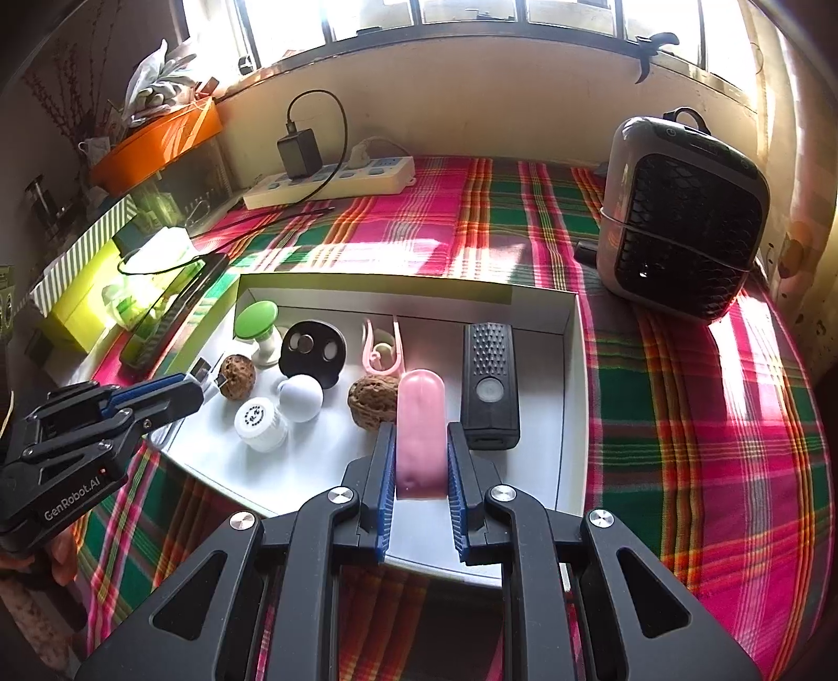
Q1. Using a depth slice that isolates whichever of the white ball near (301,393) and the power strip is nearer, would the slice contain the power strip?
A1. no

Q2. Sliding the walnut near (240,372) away from the power strip? Push it left or right, as the camera sees it?
A2. left

Q3. A robot ignoring depth compares the image sizes of the walnut and the power strip. Would it overestimate or underestimate the true size of the power strip relative to the walnut?
A3. underestimate

Q4. Left or right: which direction should I push the walnut to widen its gap from the photo's centre line?
A4. left

